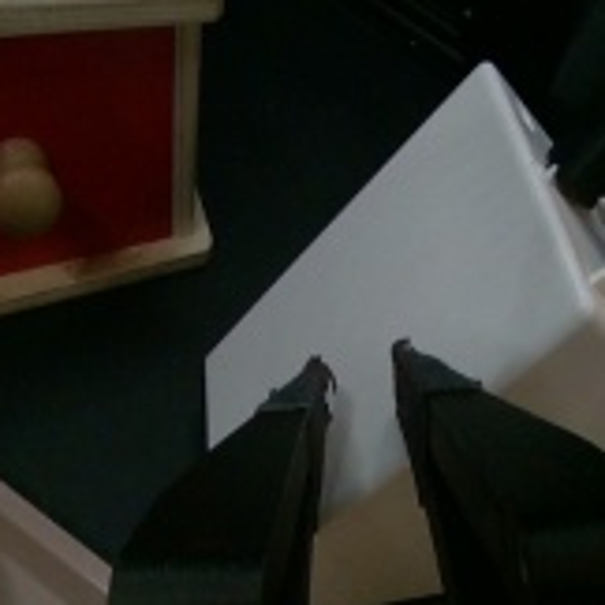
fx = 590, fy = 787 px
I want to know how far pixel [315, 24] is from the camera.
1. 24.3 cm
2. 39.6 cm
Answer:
2. 39.6 cm
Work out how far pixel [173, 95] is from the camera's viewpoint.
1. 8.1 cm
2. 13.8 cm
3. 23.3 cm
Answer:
3. 23.3 cm
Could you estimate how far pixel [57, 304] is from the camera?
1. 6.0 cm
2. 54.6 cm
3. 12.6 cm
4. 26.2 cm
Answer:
4. 26.2 cm
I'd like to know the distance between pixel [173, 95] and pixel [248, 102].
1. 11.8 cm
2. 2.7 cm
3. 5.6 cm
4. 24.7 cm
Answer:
1. 11.8 cm
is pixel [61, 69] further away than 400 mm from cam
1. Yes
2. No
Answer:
2. No
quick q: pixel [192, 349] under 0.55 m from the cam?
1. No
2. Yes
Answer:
2. Yes
